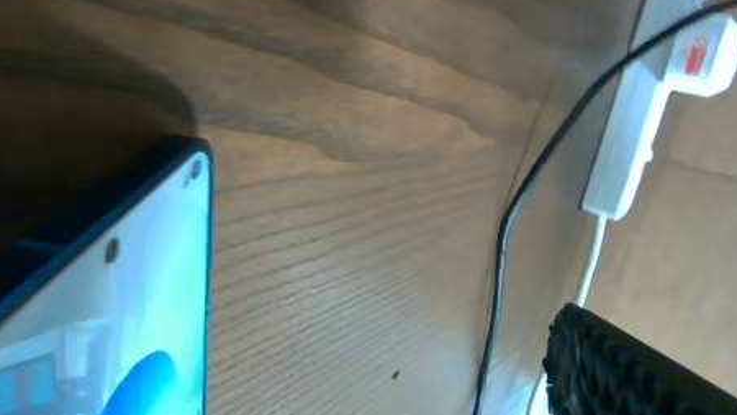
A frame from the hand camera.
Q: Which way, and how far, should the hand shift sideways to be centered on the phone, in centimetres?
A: left by 3.3 cm
